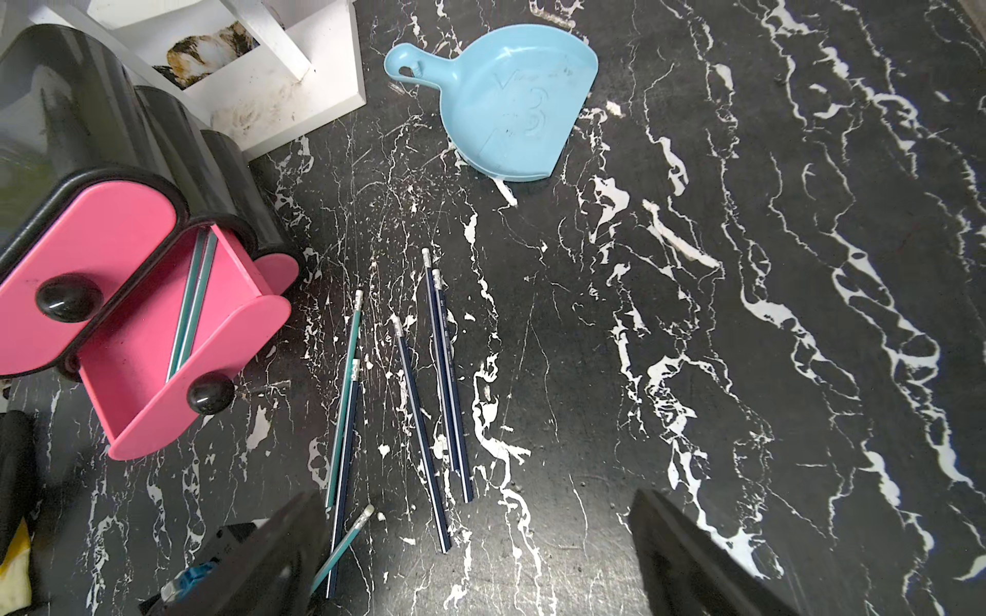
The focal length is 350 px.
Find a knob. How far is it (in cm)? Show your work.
Pixel: (210, 394)
Edges: (199, 377), (222, 410)
Span in the image = sqrt((222 - 199)^2 + (410 - 377)^2) = 40 px
Actual span ≈ 2.9 cm
Depth = focal length * actual span / span in the image = 350 * 2.9 / 40 = 25.4 cm
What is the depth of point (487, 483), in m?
0.276
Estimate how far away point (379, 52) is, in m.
0.413
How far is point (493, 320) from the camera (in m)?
0.302
